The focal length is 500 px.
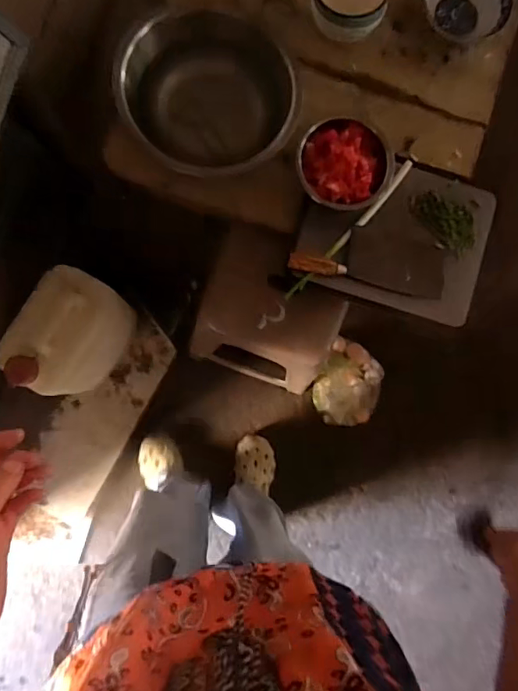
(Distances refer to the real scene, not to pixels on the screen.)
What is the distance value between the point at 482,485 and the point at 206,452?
798mm

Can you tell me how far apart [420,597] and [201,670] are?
1.236 meters

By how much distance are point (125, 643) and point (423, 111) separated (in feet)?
3.259

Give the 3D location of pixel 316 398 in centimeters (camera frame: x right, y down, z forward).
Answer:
(16.3, 14.9, 140.5)

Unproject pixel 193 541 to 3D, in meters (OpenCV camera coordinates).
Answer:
(-0.108, 0.322, 0.814)

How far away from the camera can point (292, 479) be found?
1440mm

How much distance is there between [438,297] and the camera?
924mm

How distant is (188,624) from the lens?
1.290ft

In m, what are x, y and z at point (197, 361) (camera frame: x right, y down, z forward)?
(-0.171, 0.045, 1.383)

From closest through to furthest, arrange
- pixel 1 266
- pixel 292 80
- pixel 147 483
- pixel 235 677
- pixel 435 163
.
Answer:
1. pixel 235 677
2. pixel 292 80
3. pixel 435 163
4. pixel 1 266
5. pixel 147 483

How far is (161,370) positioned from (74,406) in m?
0.251

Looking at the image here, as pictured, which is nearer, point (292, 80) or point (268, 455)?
point (292, 80)

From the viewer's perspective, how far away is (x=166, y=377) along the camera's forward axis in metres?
1.372

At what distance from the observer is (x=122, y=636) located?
34.6cm

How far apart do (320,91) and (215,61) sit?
0.208 m

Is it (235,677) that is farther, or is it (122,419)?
(122,419)

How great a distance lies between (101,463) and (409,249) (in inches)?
38.02

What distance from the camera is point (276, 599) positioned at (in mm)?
402

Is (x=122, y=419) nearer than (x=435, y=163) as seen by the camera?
No

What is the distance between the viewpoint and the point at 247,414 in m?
1.421

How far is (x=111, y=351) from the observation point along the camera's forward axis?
114.0 cm

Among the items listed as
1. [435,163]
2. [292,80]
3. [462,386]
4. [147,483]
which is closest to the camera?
[292,80]

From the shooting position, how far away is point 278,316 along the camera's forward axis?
1.001 metres
